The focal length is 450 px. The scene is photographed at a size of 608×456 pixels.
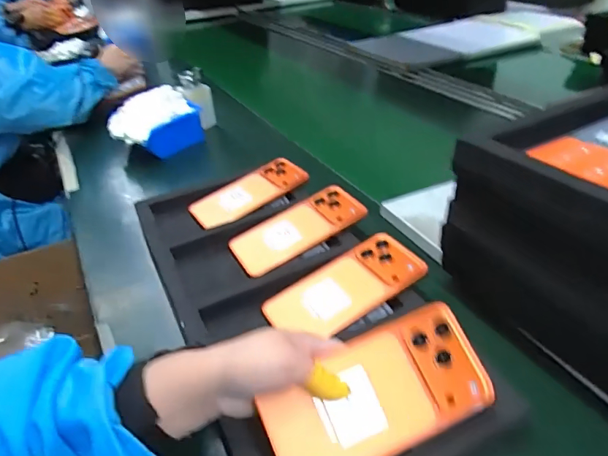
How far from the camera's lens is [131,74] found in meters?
1.01

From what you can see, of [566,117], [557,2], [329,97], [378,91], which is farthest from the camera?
[557,2]

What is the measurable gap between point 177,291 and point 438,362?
278 millimetres

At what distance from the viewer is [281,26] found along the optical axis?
1621 mm

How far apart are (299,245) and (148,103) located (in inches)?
17.35

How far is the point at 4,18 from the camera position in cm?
152.9

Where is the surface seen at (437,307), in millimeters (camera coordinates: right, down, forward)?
(103, 61, 347)

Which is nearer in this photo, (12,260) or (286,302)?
(286,302)

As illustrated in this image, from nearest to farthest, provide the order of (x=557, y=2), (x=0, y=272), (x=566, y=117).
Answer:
(x=566, y=117) < (x=0, y=272) < (x=557, y=2)

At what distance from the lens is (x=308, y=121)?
1.63 m

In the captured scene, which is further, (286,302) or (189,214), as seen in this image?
(189,214)

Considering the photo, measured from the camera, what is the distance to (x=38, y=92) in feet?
2.56

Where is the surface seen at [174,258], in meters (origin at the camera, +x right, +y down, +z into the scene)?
(-0.155, 0.036, 0.534)

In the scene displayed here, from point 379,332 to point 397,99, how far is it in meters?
1.04

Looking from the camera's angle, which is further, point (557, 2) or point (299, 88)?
point (557, 2)

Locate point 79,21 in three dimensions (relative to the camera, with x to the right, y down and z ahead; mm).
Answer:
(-818, -751, 1623)

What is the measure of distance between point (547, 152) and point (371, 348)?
8.86 inches

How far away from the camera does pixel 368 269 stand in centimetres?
47.1

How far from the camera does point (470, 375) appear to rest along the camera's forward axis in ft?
1.08

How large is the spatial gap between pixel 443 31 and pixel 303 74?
1.531ft

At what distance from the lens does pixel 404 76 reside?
1.16 metres

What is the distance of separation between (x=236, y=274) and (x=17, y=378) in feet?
0.81

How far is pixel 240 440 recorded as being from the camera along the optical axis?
32.1 centimetres
